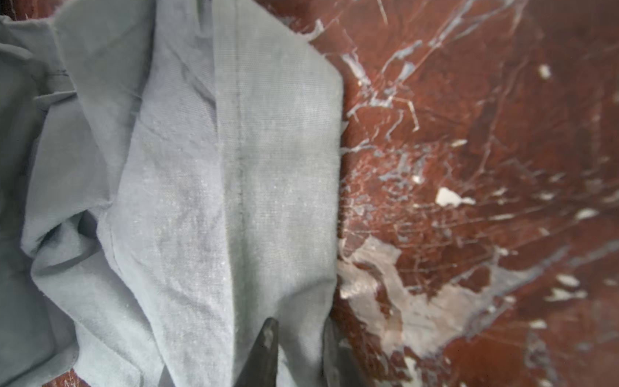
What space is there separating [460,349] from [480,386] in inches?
0.41

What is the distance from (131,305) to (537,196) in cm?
18.8

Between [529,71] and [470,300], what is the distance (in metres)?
0.06

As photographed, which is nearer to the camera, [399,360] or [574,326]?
[574,326]

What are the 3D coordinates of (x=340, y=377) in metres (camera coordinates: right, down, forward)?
(0.008, 0.045, 0.067)

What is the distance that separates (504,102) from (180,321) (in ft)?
0.48

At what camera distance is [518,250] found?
0.232 feet

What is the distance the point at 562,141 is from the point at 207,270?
123mm

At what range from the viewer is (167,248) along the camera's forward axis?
0.360ft

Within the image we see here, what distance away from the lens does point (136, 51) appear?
101mm

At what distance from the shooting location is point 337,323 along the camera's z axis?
97mm

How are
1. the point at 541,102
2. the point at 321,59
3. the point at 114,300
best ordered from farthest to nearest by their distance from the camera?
the point at 114,300 > the point at 321,59 > the point at 541,102

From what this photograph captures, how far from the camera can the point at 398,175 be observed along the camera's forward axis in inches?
3.25

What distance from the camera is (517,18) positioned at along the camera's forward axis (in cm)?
6.6

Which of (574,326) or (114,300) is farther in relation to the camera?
(114,300)

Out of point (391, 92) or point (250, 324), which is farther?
point (250, 324)

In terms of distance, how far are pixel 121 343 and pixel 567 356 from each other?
20.0 centimetres

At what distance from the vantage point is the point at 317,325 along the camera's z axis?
0.09 metres

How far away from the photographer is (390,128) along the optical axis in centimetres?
8.2

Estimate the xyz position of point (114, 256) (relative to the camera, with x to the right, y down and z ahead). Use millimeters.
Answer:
(-105, 31, 128)

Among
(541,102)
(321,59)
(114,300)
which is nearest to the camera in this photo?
(541,102)

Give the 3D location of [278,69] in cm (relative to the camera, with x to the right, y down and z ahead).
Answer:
(-1.1, -4.1, 8.7)

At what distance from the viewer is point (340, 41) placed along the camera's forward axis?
8.7 centimetres
